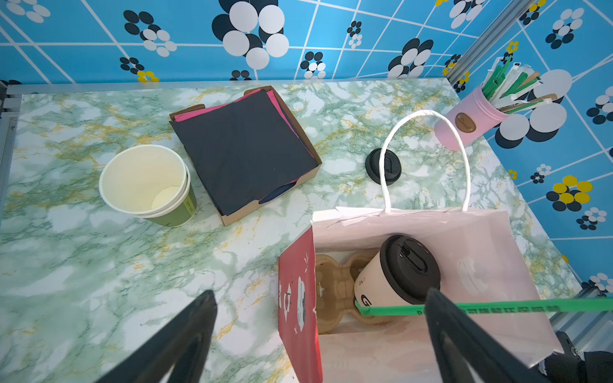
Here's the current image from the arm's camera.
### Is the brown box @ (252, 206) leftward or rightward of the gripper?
left

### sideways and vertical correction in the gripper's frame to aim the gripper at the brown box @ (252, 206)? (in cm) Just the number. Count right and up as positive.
[-11.6, -12.7]

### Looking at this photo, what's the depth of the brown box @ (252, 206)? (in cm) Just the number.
38.8

